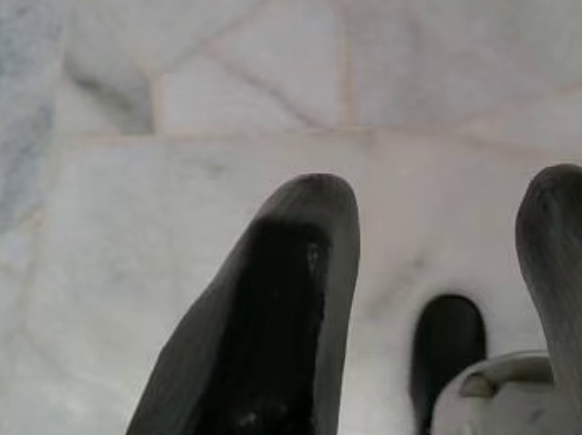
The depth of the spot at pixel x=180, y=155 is 72 cm.
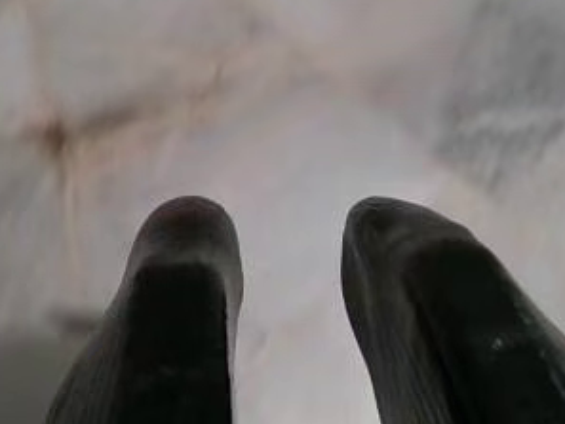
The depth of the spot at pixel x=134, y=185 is 69 cm.
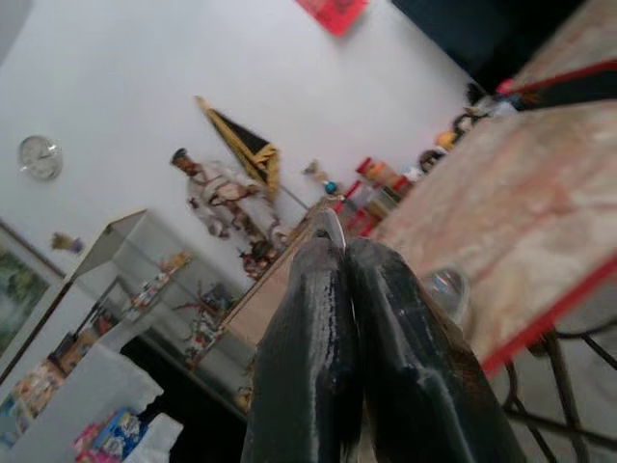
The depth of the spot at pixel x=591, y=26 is 95 cm.
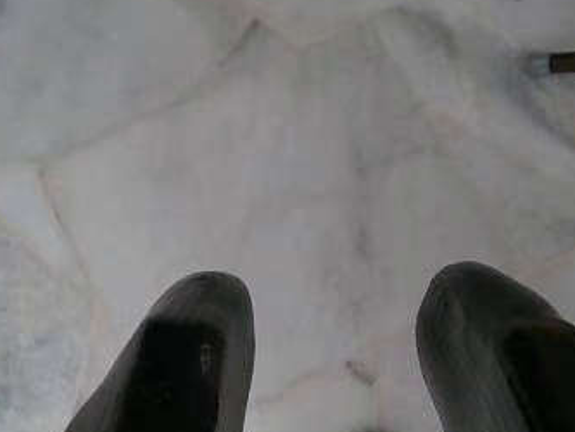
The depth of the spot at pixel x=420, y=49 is 79 cm.
